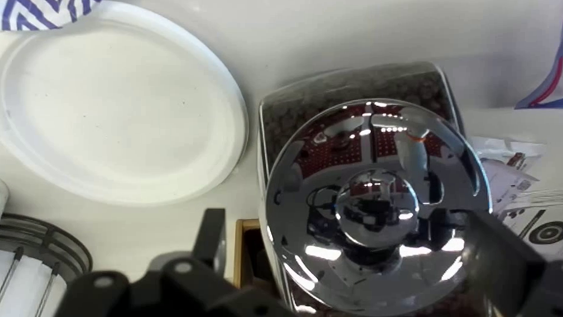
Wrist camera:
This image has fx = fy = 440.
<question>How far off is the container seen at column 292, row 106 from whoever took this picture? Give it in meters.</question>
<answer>0.295 meters.</answer>
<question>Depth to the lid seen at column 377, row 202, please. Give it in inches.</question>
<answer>10.2 inches.</answer>
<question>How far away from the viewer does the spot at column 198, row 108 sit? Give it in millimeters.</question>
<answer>394 millimeters.</answer>
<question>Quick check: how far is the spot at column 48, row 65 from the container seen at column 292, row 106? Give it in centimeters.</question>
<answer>21.2 centimeters.</answer>
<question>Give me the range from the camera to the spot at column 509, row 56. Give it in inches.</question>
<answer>14.6 inches.</answer>
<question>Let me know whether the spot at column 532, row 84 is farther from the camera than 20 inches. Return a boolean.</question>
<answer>False</answer>
